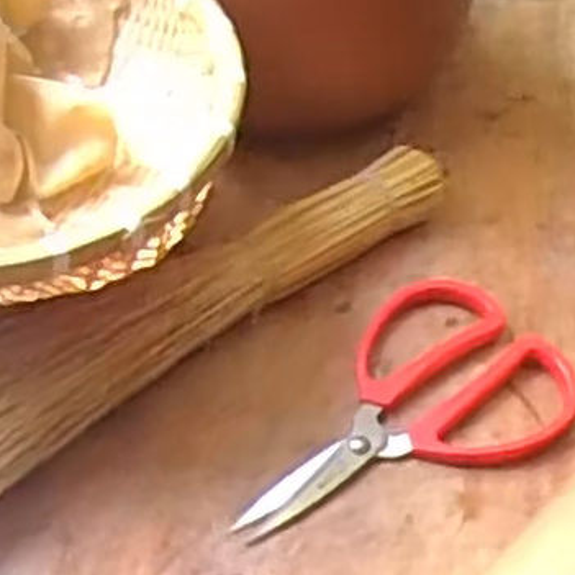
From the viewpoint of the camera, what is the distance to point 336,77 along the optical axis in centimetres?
59.0

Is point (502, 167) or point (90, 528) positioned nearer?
point (90, 528)

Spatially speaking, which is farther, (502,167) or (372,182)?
(502,167)

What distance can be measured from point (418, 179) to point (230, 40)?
124 millimetres

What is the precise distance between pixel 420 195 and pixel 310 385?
0.380 ft

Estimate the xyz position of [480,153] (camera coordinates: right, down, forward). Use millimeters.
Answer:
(102, -71, 642)

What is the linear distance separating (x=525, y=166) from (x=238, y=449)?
241mm

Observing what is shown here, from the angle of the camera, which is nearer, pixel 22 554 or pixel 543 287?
pixel 22 554

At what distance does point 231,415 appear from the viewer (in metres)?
0.515

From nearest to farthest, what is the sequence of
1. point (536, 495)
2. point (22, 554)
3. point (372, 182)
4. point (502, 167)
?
point (22, 554) → point (536, 495) → point (372, 182) → point (502, 167)

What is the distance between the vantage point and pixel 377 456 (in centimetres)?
50.3

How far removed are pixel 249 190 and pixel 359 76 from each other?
7.9cm

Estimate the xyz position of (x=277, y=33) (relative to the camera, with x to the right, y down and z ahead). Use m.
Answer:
(-0.005, -0.117, 0.554)

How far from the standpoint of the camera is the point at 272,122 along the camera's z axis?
600 mm

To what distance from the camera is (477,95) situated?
0.669m

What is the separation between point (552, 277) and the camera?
0.589 metres

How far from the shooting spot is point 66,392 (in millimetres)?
469

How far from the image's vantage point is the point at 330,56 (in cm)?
57.9

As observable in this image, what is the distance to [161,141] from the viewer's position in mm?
536

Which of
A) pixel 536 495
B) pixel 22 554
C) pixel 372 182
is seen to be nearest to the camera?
pixel 22 554

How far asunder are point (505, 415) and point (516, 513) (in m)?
0.053

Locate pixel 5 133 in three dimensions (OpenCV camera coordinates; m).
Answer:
(-0.116, -0.063, 0.482)

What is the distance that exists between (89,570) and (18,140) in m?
0.182
